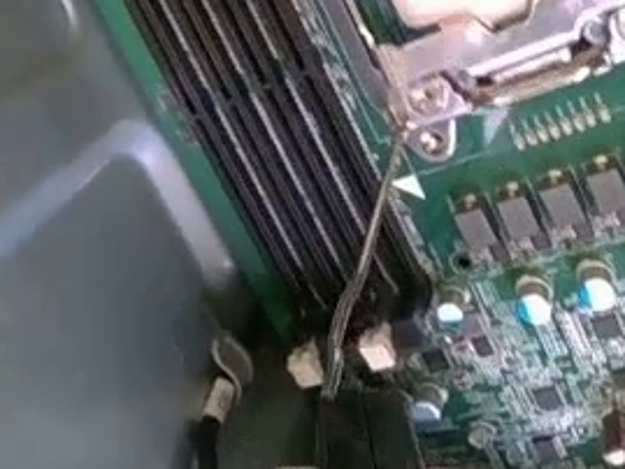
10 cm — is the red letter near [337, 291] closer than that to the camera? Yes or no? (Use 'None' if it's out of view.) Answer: None
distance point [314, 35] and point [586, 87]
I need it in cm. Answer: 6.2
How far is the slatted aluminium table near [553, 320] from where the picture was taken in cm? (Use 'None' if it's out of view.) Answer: None
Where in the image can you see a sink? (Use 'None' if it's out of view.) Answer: None
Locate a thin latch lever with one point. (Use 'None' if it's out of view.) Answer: [363, 244]
